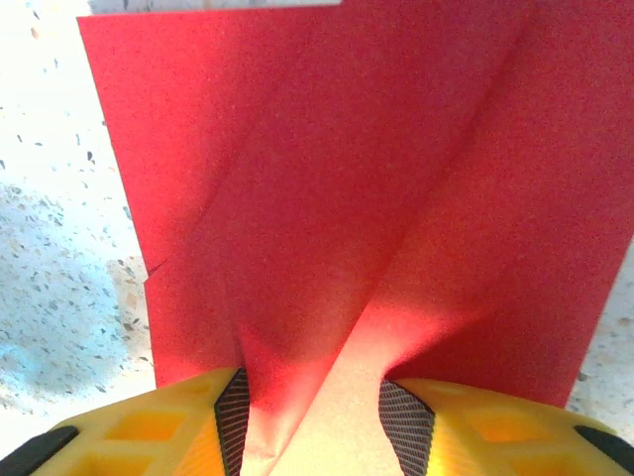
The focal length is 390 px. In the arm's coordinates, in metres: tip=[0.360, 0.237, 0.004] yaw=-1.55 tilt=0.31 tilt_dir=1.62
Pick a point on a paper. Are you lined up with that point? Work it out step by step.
Paper: pixel (347, 178)
Spot straight below the gripper: (324, 385)
Offset right in the image ≈ 0.005 m
Offset up in the image ≈ 0.052 m
Image right, in the arm's axes = (cos(yaw), sin(yaw)) = (cos(-1.55), sin(-1.55)) = (0.021, -1.000)
Image up, in the arm's axes = (-sin(yaw), cos(yaw)) = (1.000, 0.021)
Move = offset right × image right + offset up × image up = 0.005 × (0.021, -1.000) + 0.052 × (1.000, 0.021) = (0.052, -0.004) m
New position = tip + move = (0.360, 0.237) + (0.052, -0.004) = (0.412, 0.233) m
Length of the move = √(0.052² + (-0.004)²) = 0.052 m
Lined up (within 0.02 m)? 0.052 ≥ 0.02, so no
